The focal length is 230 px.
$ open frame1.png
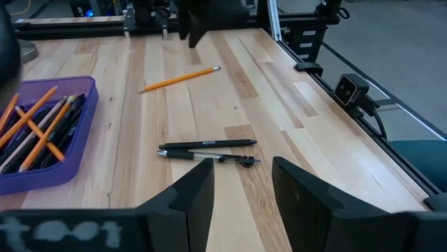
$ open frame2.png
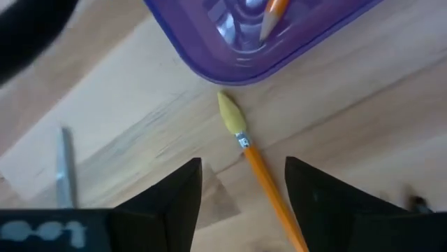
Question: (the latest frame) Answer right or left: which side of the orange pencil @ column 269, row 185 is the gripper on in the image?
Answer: left

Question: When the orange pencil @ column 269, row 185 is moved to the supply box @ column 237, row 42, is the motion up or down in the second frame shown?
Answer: up

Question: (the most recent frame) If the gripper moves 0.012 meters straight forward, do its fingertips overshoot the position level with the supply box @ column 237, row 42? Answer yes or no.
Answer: no

